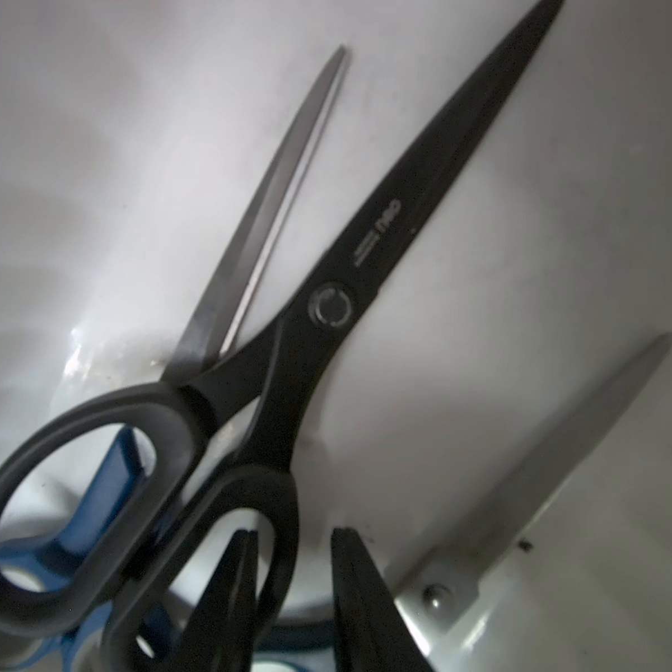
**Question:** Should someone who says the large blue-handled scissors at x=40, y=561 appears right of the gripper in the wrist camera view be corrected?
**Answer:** yes

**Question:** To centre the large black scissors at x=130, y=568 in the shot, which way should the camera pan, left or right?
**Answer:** left

